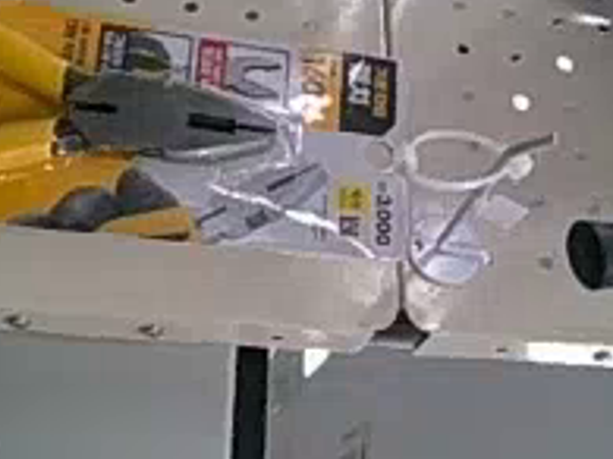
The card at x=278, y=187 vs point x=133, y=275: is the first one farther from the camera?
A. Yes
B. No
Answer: B. No
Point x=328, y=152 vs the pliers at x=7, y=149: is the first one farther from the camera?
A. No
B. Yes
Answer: B. Yes
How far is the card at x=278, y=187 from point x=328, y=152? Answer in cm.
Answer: 2.0 cm
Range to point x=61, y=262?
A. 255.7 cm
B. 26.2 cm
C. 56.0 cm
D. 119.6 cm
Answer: B. 26.2 cm
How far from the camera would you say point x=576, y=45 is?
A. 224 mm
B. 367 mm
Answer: B. 367 mm
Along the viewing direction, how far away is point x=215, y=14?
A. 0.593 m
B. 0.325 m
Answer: B. 0.325 m
